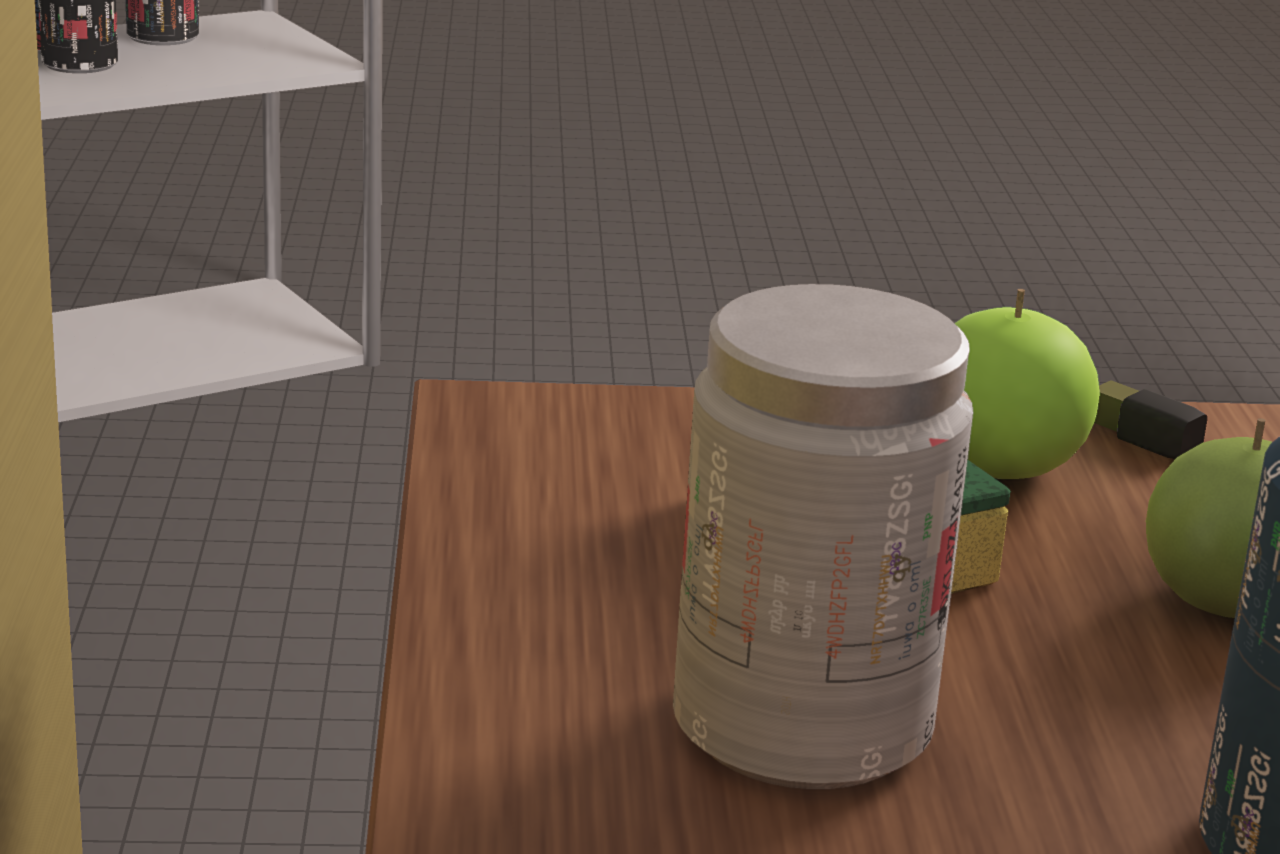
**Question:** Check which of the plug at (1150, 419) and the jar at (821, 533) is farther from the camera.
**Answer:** the plug

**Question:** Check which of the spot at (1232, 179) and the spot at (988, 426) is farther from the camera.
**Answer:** the spot at (1232, 179)

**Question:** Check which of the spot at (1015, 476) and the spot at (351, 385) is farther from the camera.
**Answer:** the spot at (351, 385)

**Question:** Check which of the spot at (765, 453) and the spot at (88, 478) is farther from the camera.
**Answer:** the spot at (88, 478)

